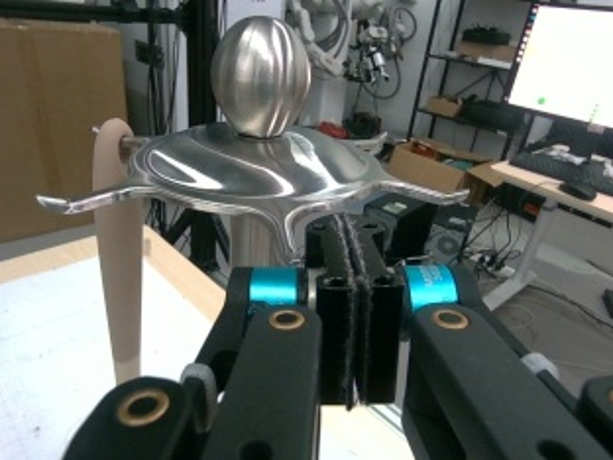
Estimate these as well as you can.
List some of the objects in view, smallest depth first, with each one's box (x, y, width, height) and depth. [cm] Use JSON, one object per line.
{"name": "black computer mouse", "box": [558, 183, 39, 18], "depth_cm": 125.5}
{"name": "open cardboard box", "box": [387, 140, 116, 64], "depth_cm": 248.5}

